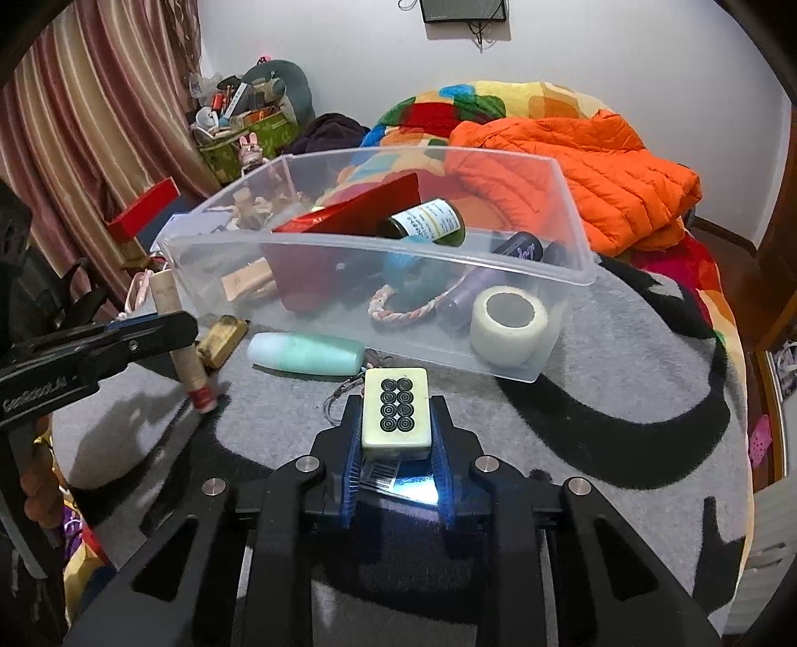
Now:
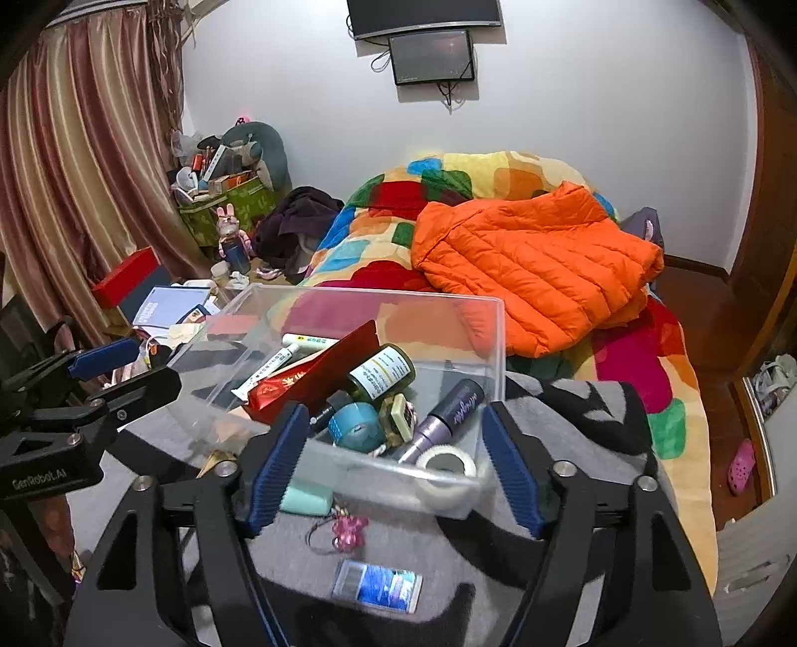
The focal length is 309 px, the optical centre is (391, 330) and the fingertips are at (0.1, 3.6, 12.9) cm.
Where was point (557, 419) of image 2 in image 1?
[621, 285]
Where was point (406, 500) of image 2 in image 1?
[458, 357]
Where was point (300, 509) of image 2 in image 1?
[321, 369]
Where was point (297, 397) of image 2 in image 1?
[330, 230]
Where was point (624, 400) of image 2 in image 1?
[681, 293]
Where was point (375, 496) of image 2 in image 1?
[420, 350]
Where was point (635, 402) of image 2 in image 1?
[691, 300]
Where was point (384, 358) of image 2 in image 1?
[433, 207]
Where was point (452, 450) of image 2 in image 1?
[515, 290]
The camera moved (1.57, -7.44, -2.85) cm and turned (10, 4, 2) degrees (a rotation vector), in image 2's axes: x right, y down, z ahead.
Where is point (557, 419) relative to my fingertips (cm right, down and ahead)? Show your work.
Same point in image 1: (621, 285)
Lens distortion: too large to triangulate
Depth by eye ≈ 20.7 cm
Right of the camera ≈ 12.8 cm
Down from the camera ≈ 6.9 cm
From the fingertips = (right, down, depth) − fingertips = (12.8, 6.9, 20.7) − (0.1, 3.6, 12.9) = (12.7, 3.3, 7.8) cm
Between the fingers? no
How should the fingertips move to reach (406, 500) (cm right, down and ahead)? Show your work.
Same point in image 1: (458, 357)
Lens distortion: too large to triangulate
Depth by eye ≈ 16.8 cm
Right of the camera ≈ 0.9 cm
Down from the camera ≈ 10.4 cm
From the fingertips = (right, down, depth) − fingertips = (0.9, 10.4, 16.8) − (0.1, 3.6, 12.9) = (0.8, 6.8, 3.9) cm
Between the fingers? no
